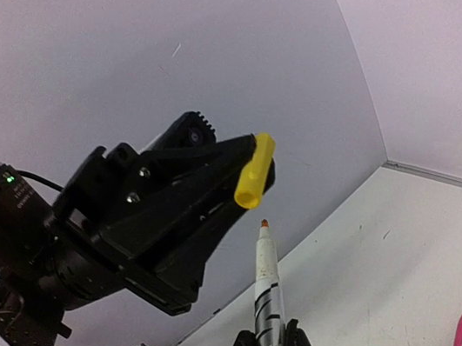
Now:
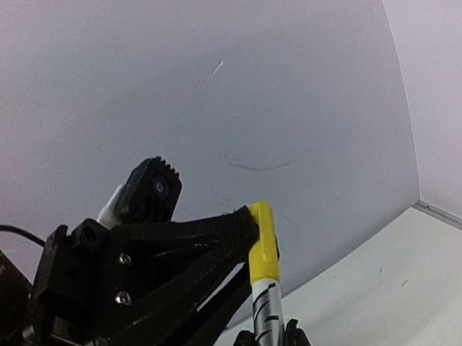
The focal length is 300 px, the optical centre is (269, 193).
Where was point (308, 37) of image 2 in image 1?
[261, 14]
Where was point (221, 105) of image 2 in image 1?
[185, 84]
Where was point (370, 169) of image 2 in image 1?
[335, 134]
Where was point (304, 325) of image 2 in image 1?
[294, 290]
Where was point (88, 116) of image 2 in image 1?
[59, 108]
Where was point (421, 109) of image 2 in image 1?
[377, 71]
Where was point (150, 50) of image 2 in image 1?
[113, 40]
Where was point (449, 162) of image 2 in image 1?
[411, 117]
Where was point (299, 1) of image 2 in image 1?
out of view
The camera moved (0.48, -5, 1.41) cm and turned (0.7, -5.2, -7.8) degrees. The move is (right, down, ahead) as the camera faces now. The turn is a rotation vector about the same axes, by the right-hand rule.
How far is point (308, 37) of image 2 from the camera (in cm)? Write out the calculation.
Same point in image 1: (261, 14)
Lens distortion: too large to triangulate
Depth ≈ 48.8 cm
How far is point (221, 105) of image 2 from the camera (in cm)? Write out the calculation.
Same point in image 1: (185, 84)
Lens distortion: too large to triangulate
Depth ≈ 46.7 cm
